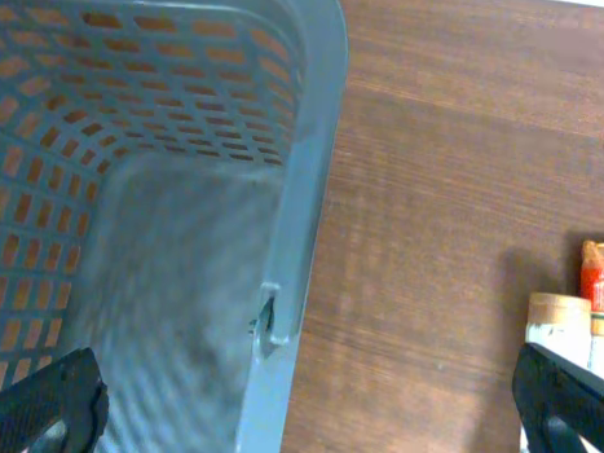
Counting only the direction the gripper points, the grey plastic shopping basket at (x=144, y=99) is ahead of the jaw tips by 10 inches.
The lateral move that lines the hand up with the grey plastic shopping basket at (x=144, y=99) is 5 inches left.
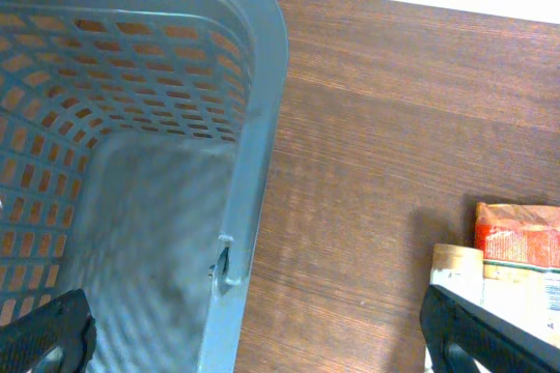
Counting only the direction the gripper points, the grey plastic shopping basket at (x=104, y=102) is ahead of the jaw tips by 12 inches.
The lateral move that lines the hand up with the grey plastic shopping basket at (x=104, y=102) is 7 inches left.
